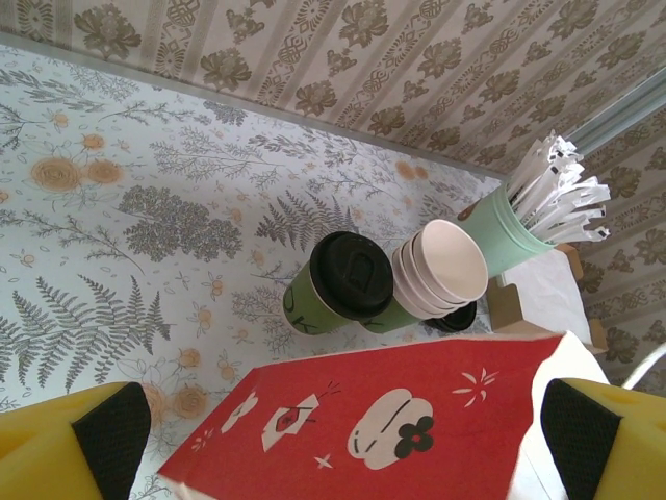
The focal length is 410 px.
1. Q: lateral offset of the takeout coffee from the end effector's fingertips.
left: 1 mm
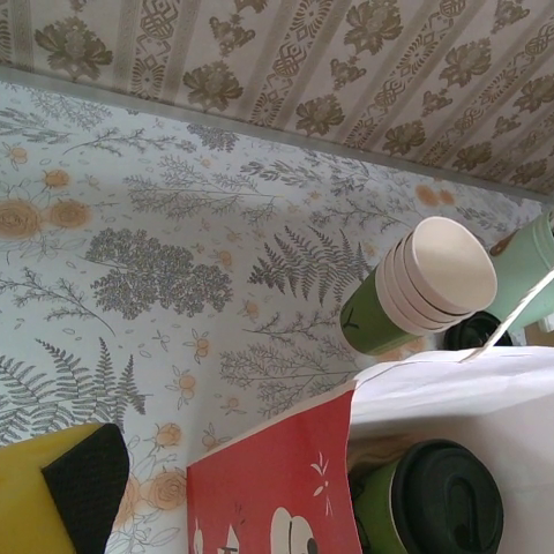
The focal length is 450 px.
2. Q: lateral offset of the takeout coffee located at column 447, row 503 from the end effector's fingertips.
right: 71 mm
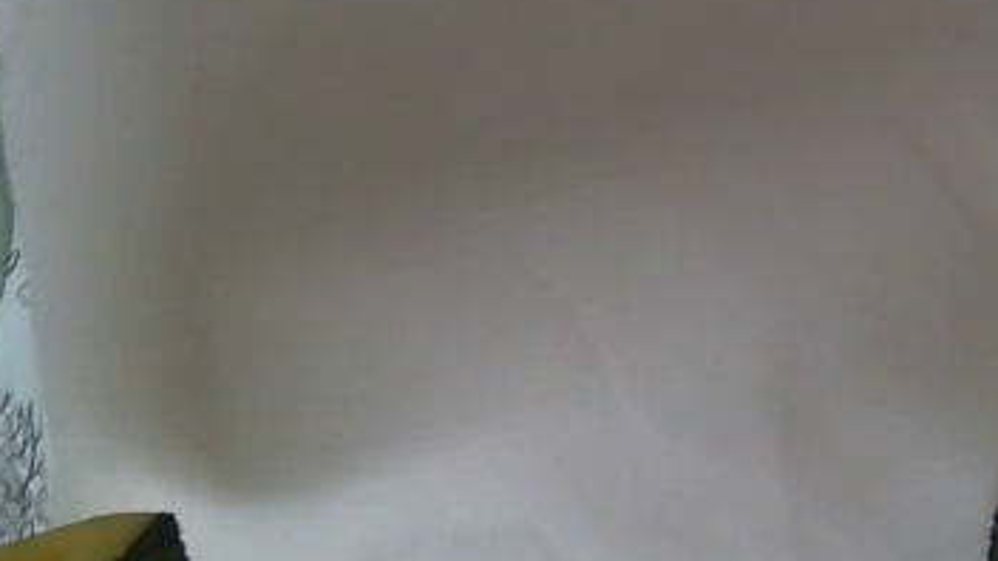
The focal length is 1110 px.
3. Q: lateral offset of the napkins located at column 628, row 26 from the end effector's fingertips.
right: 3 mm
